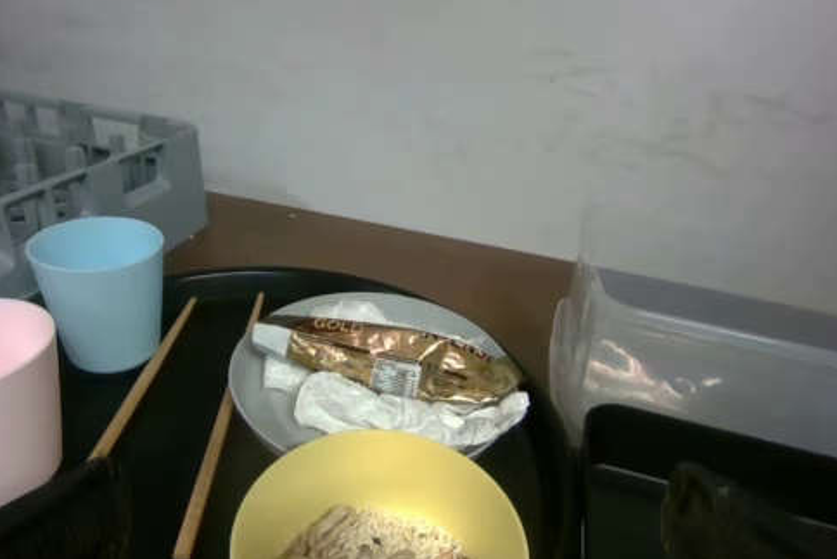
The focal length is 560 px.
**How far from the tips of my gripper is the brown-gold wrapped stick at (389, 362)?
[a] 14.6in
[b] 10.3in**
b

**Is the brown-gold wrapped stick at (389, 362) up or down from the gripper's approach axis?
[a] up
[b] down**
b

